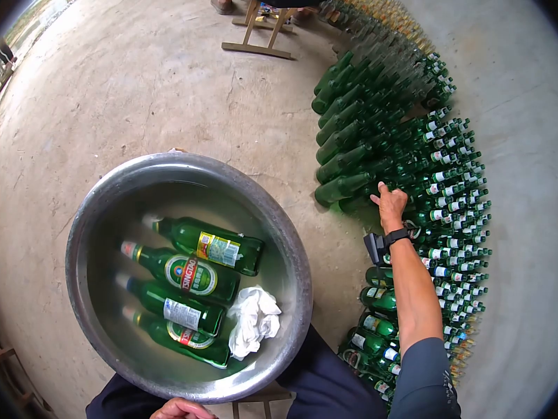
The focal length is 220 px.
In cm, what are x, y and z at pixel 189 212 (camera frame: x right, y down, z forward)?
(-17.8, 0.5, 40.1)

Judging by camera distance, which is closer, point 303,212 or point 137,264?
point 137,264

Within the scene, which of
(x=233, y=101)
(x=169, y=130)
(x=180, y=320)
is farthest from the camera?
(x=233, y=101)

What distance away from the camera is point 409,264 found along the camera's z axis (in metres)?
0.33

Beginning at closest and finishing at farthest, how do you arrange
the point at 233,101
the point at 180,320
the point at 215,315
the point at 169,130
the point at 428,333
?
the point at 428,333
the point at 180,320
the point at 215,315
the point at 169,130
the point at 233,101

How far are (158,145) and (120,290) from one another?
47.1 centimetres

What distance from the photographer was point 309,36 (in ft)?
2.76

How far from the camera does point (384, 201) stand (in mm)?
456

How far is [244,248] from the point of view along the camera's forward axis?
35.7 cm

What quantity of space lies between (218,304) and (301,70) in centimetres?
91.9

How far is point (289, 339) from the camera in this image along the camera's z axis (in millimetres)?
322

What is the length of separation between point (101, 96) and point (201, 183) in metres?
0.72

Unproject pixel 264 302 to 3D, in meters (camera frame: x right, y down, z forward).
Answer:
(-0.026, 0.163, 0.354)

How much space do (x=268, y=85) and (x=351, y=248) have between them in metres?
0.68

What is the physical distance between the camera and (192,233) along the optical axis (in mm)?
359

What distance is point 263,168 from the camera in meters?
0.68

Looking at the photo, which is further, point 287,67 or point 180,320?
point 287,67

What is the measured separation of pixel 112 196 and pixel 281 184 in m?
0.50

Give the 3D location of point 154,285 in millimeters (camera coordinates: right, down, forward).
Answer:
(-230, 139, 332)

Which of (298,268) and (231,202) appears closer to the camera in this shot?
(298,268)

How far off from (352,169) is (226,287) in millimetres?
463

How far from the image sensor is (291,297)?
354 millimetres

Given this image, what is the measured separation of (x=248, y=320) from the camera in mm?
343
